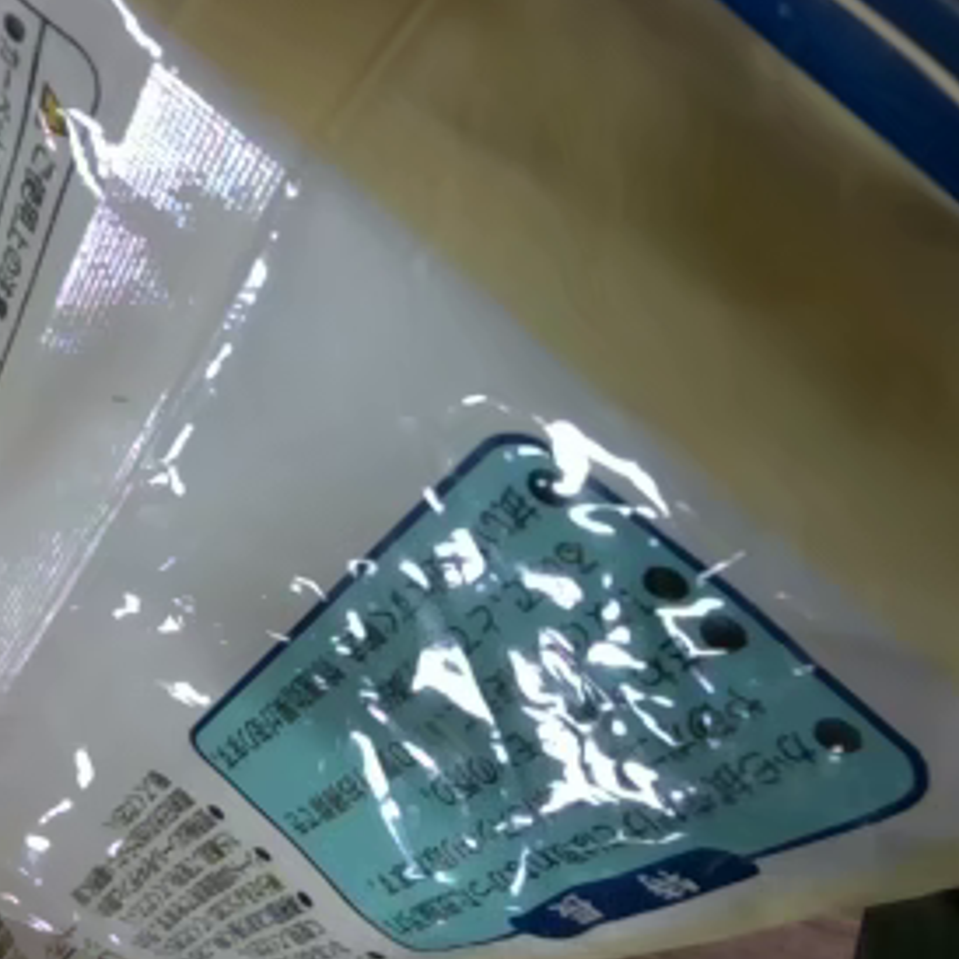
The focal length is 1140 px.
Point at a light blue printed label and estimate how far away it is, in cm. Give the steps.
Position in the image: (533, 736)
Edge pixels: (360, 560), (702, 895)
Span in pixels = √((702 - 360)² + (895 - 560)²) = 479 px
Physical span ≈ 3.6 cm
Depth = focal length · physical span / span in pixels = 1140 · 3.6 / 479 = 8.6 cm
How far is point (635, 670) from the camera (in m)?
0.072
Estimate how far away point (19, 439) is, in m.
0.092
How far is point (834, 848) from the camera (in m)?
0.075
